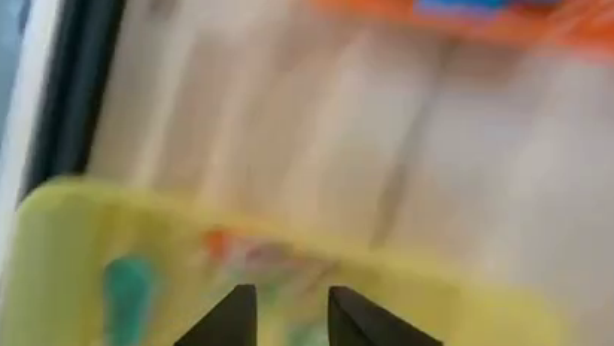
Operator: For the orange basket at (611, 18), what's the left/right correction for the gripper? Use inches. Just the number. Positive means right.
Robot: 4.3
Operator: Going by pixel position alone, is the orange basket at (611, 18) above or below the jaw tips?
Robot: above
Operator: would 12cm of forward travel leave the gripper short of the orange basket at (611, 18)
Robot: nope
